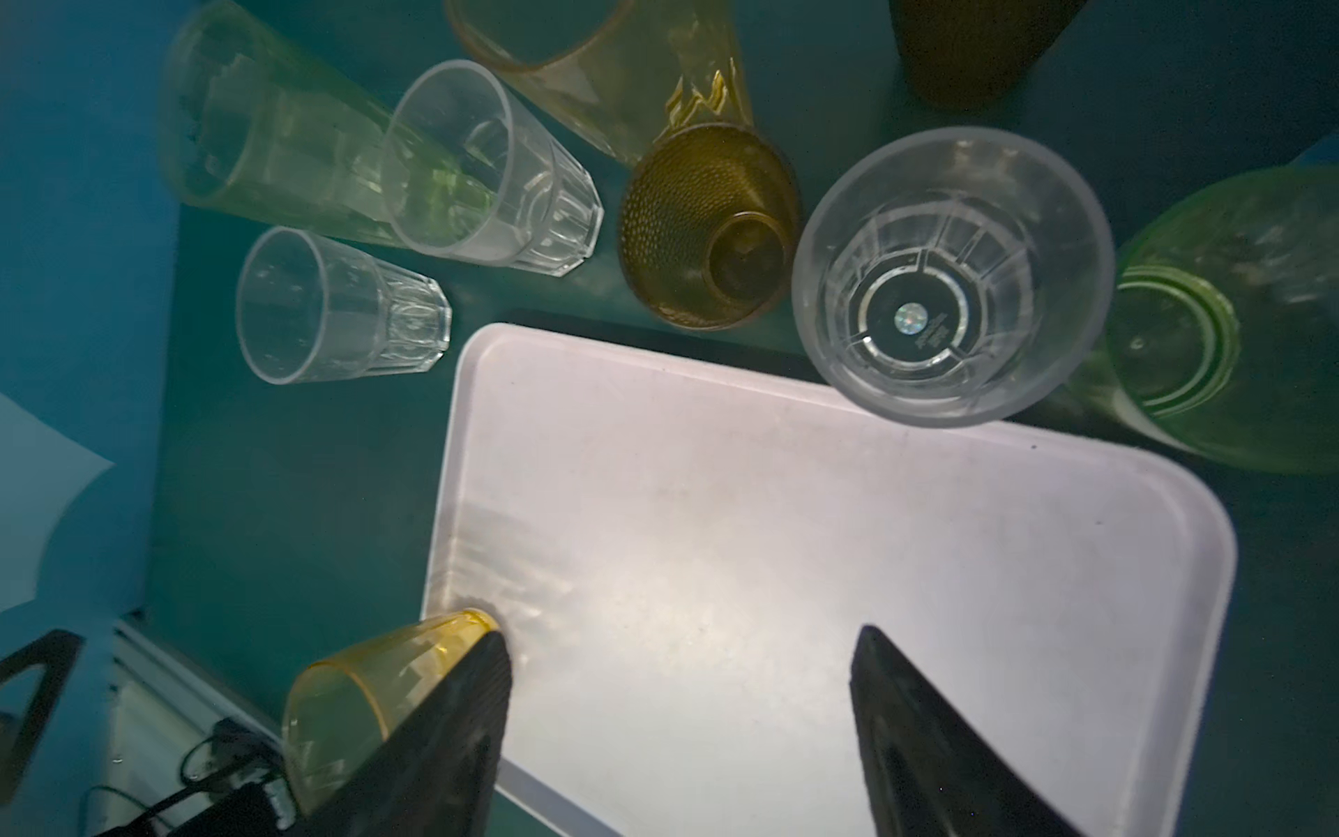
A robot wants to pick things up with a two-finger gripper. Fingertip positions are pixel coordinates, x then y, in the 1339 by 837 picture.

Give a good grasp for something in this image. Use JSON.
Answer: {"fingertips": [[790, 353], [1071, 380]]}

